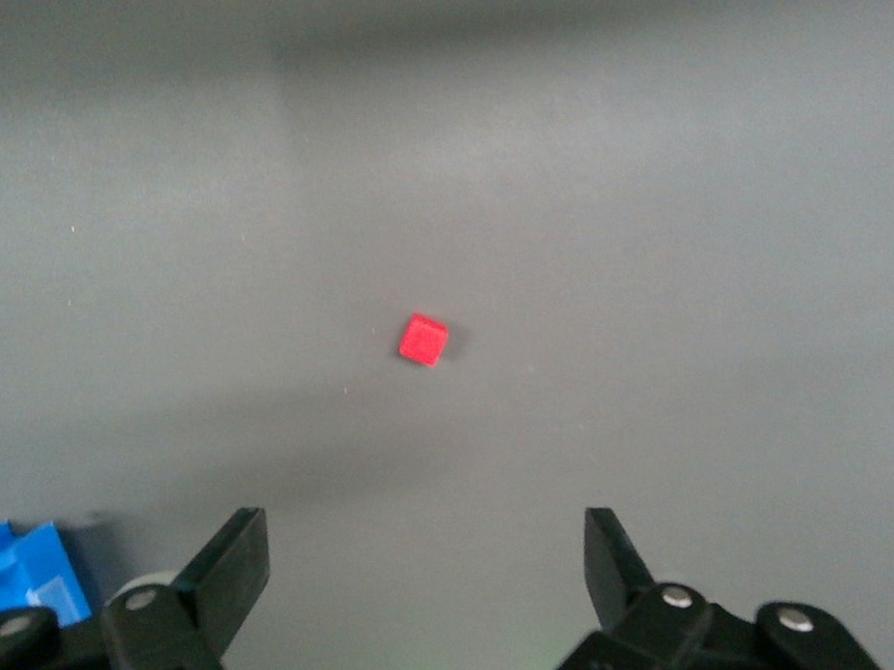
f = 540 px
Hey, how wide's the red cube at column 425, row 341?
Options: 0.027 m | 0.041 m
0.041 m

